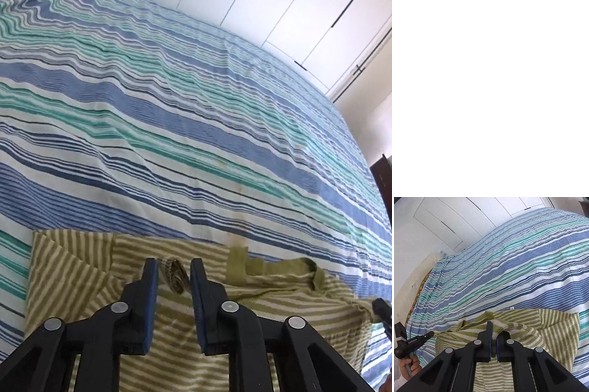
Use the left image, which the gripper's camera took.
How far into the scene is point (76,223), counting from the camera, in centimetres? 17.3 cm
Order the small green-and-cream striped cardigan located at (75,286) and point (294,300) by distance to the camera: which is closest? The small green-and-cream striped cardigan located at (75,286)
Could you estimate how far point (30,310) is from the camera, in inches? 4.5 in
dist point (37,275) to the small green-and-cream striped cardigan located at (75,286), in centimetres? 3.3 cm
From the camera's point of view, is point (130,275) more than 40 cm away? No
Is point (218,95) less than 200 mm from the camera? No
